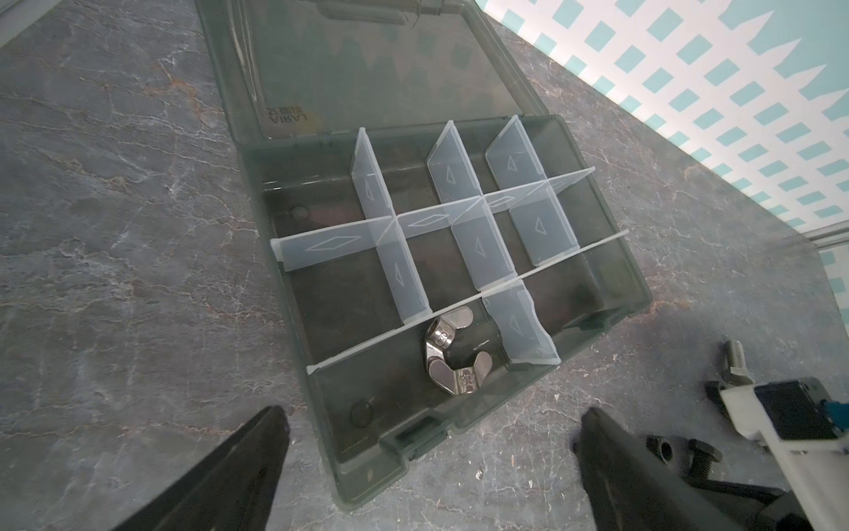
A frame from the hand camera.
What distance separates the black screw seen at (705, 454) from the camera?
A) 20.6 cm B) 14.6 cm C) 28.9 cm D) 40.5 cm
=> C
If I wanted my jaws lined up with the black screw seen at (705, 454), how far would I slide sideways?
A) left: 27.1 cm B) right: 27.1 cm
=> B
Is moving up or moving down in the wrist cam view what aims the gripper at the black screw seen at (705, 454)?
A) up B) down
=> B
